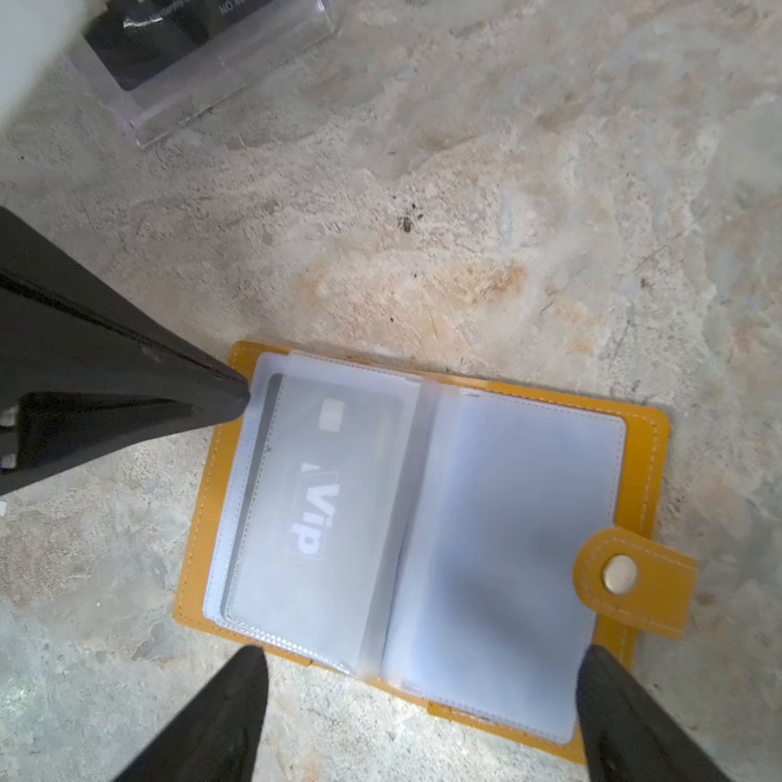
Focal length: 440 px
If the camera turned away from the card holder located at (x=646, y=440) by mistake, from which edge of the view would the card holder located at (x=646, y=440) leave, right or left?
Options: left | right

right

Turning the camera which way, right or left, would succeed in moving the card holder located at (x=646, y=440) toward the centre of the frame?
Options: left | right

right

